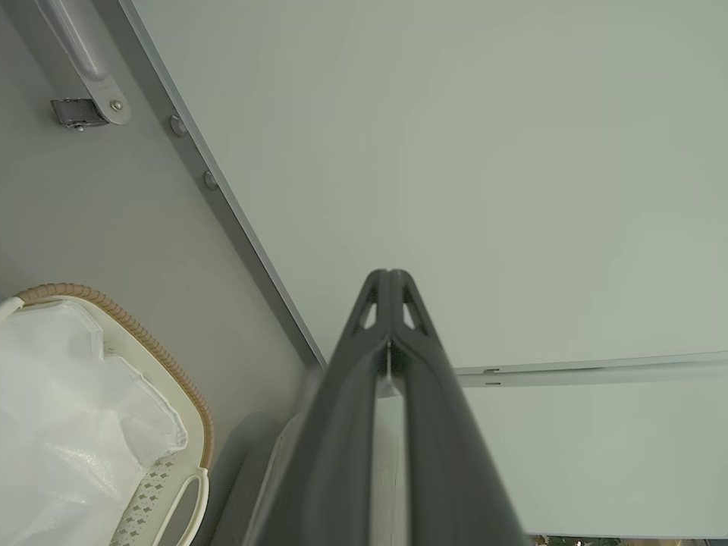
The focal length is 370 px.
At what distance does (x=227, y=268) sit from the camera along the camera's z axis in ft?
2.446

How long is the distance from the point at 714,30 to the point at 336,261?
0.618 m

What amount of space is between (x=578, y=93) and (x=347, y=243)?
1.368 ft

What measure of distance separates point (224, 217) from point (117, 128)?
0.803 ft

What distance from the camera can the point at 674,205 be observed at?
0.524 m

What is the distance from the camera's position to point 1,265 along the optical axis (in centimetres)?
40.1

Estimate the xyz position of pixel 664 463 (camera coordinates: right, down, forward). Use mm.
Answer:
(775, 494, 915)

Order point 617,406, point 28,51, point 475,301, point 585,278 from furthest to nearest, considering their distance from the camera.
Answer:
1. point 617,406
2. point 475,301
3. point 585,278
4. point 28,51

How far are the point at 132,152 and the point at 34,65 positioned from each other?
153 mm

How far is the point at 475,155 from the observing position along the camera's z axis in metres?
0.541

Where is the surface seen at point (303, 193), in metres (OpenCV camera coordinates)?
(-0.101, -0.135, 0.633)

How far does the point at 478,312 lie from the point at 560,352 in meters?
0.203

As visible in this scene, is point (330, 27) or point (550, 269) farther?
point (550, 269)

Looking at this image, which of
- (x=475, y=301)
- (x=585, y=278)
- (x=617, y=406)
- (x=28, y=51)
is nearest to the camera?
(x=28, y=51)

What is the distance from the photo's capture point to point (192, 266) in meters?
0.659

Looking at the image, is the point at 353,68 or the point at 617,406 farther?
the point at 617,406

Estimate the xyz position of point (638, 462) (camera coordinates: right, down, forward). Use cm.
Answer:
(71.5, 49.6, 93.2)

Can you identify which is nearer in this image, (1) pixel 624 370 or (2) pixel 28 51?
(2) pixel 28 51

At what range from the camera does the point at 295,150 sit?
589 mm

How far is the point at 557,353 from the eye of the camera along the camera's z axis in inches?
29.94

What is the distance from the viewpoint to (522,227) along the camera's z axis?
0.599 meters

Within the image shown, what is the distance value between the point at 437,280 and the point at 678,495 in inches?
39.77

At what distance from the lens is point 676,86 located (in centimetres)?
43.1
